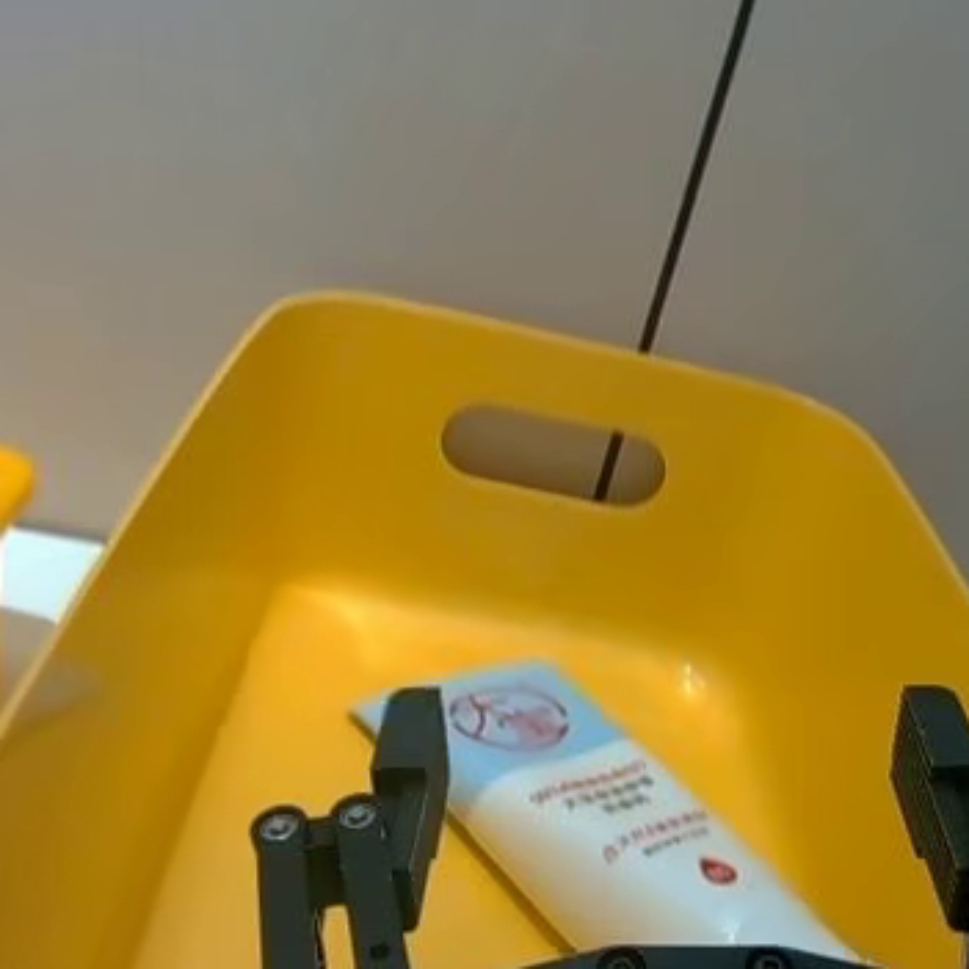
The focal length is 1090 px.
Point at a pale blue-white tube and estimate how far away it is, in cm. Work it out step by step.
Position in the image: (603, 824)
Endpoints: (549, 921), (684, 786)
Apparent size = √((684 − 549)² + (921 − 786)²) = 191 px
Actual size ≈ 5.5 cm
Depth = focal length × actual size ÷ apparent size = 1090 × 5.5 ÷ 191 = 31.4 cm
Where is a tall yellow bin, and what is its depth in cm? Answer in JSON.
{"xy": [216, 561], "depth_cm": 30.7}
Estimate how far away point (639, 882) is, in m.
0.280
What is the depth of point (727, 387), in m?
0.378
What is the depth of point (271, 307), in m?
0.327
